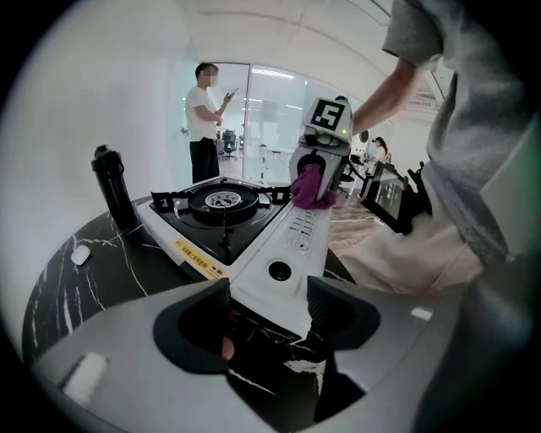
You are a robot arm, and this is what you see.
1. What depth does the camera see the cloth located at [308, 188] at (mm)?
210 millimetres
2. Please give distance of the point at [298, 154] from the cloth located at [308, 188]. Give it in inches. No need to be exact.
3 inches
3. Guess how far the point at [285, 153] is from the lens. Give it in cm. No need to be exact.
276 centimetres
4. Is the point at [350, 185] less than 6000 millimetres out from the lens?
Yes
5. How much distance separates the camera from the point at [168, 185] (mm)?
1302 millimetres
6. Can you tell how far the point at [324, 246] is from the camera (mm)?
158 millimetres
